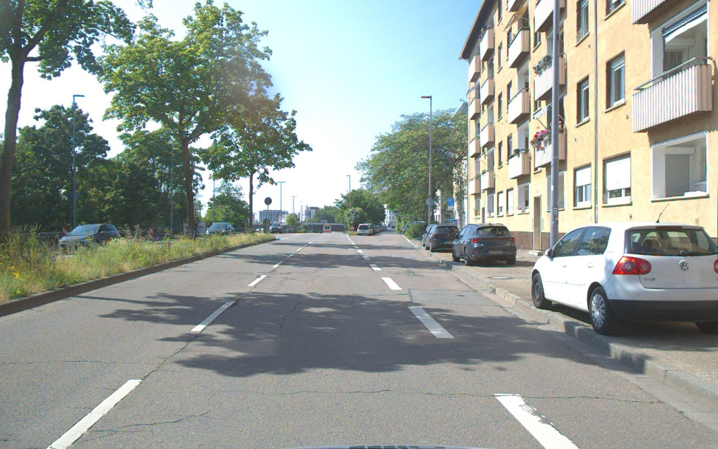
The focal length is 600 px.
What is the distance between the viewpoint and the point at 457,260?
79.6 ft

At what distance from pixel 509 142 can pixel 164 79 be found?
18.7m

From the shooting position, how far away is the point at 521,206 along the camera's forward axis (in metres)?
31.2

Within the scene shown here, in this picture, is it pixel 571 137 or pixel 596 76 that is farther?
pixel 571 137

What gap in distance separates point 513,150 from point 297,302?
2333 centimetres

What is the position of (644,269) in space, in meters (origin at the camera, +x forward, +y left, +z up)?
(7.76, -3.59, -0.60)

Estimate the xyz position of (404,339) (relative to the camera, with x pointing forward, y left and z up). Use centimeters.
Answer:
(803, -53, -150)

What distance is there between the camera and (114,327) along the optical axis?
8375 millimetres

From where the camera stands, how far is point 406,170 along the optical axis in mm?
59250

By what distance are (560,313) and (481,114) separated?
3483cm

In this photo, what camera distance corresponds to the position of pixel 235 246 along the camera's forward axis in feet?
104

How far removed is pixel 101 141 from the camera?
47991 millimetres

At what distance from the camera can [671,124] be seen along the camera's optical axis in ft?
49.0

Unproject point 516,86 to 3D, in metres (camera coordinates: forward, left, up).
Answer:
(31.59, -7.93, 6.72)

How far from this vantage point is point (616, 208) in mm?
18084

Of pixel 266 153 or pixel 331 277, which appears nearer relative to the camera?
pixel 331 277

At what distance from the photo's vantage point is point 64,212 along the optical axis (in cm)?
4741

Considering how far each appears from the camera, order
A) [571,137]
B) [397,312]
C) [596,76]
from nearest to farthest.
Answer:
[397,312] < [596,76] < [571,137]

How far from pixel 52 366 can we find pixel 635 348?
648 centimetres

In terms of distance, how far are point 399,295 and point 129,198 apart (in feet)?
175

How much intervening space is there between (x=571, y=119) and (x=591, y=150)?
251cm

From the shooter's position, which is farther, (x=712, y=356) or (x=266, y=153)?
(x=266, y=153)

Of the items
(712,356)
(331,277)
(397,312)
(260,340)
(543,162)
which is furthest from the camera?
(543,162)
